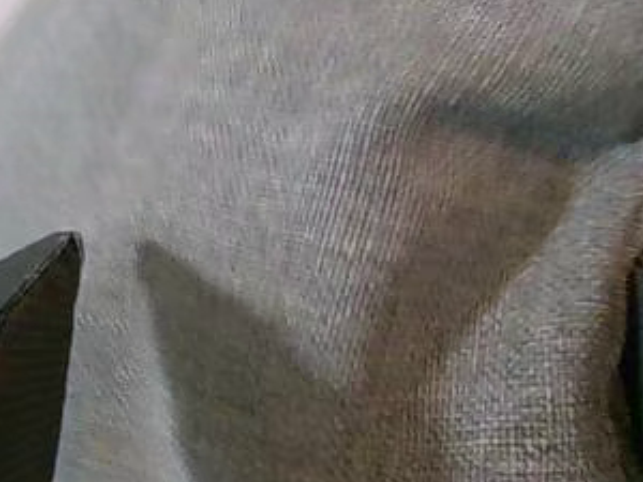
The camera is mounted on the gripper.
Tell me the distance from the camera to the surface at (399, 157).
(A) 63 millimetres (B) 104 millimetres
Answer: (B) 104 millimetres
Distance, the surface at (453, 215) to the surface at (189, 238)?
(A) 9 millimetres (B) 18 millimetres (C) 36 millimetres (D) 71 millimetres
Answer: (C) 36 millimetres
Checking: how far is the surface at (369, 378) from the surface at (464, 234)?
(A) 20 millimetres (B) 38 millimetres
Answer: (A) 20 millimetres
